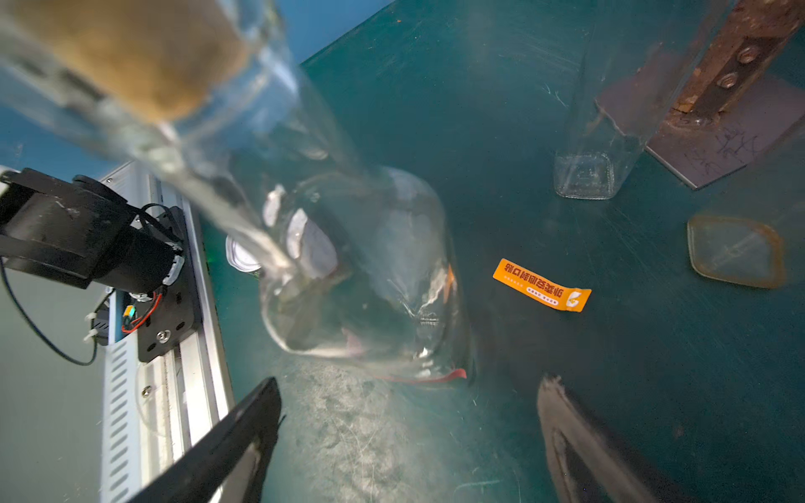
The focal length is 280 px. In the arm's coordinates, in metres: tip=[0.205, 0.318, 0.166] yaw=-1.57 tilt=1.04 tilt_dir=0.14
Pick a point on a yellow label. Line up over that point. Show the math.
Yellow label: at (566, 299)
Going straight down, the gripper lands at: (448, 415)
Offset right in the image: about 0.107 m
Offset up in the image: about 0.080 m
Image right, in the arm's axes = (cos(yaw), sin(yaw)) = (cos(-1.57), sin(-1.57)) = (0.001, -1.000)
Image up, in the arm's axes = (-sin(yaw), cos(yaw)) = (1.000, 0.001)
Move = offset right * image right + offset up * image up = 0.107 * (0.001, -1.000) + 0.080 * (1.000, 0.001) = (0.080, -0.107) m
Target = tip + move = (0.205, 0.318) + (0.080, -0.107) = (0.285, 0.211) m
Length of the move = sqrt(0.080^2 + (-0.107)^2) = 0.134 m
Lined up already (within 0.02 m)? 0.134 >= 0.02, so no
